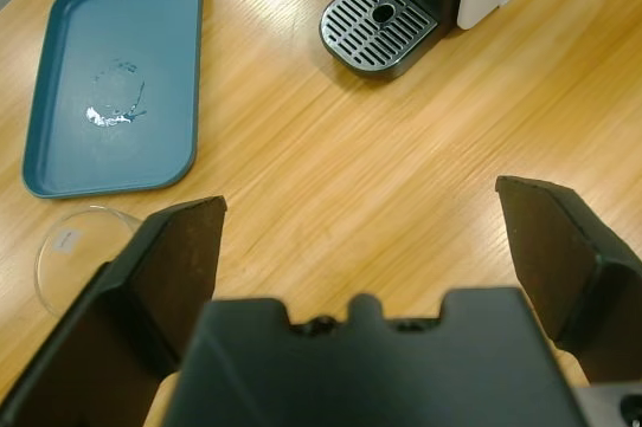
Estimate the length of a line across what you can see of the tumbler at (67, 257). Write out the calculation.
True size ~ 10.0 cm
Endpoints: (36, 292), (114, 208)
Size in pixels = sqrt((114 - 36)**2 + (292 - 208)**2) = 115 px
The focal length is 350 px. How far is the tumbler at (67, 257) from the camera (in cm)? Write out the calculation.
Depth = focal length * true size / size in pixels = 350 * 10.0 / 115 = 30.4 cm
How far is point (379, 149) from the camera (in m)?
0.30
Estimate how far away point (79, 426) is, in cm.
6.1
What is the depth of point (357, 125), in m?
0.30
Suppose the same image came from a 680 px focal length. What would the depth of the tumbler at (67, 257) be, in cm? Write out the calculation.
Depth = focal length * true size / size in pixels = 680 * 10.0 / 115 = 59.1 cm
